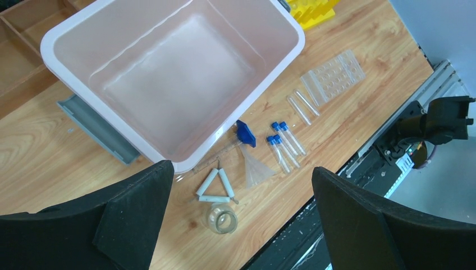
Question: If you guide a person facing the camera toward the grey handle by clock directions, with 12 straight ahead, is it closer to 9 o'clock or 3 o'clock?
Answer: 3 o'clock

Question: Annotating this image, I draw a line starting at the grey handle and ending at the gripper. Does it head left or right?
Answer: right

